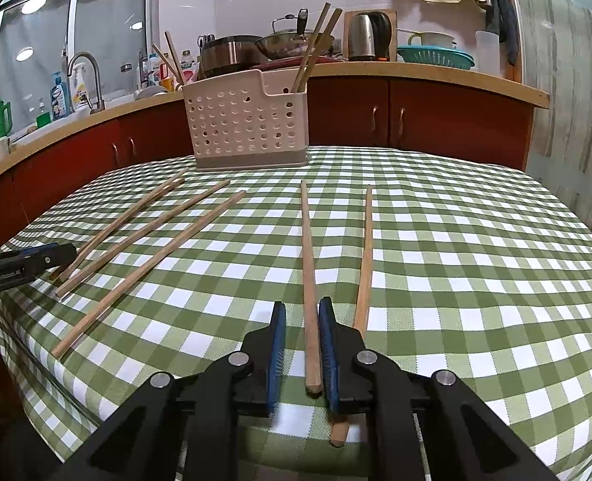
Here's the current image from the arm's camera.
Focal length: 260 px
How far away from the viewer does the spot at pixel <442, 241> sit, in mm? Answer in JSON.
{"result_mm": 177}
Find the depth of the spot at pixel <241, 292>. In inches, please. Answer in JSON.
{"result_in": 5.9}
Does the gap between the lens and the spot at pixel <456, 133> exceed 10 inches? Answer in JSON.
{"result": true}
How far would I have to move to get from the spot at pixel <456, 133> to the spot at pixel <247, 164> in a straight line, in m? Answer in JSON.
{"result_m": 0.492}
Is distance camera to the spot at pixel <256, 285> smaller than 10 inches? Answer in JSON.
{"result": true}
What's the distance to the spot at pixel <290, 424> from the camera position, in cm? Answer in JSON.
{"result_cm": 8.1}
